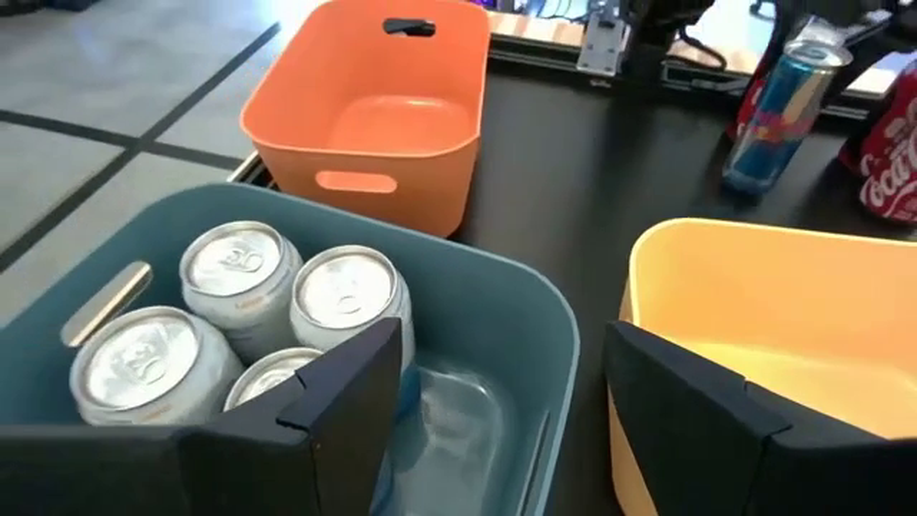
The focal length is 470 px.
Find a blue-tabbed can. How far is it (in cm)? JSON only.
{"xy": [807, 66], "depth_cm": 38.1}
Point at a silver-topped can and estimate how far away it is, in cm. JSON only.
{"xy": [351, 293], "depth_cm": 24.5}
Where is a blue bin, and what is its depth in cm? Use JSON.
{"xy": [476, 445], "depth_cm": 31.5}
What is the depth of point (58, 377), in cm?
24.9
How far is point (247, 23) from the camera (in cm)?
250.5
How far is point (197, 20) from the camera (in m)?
2.51
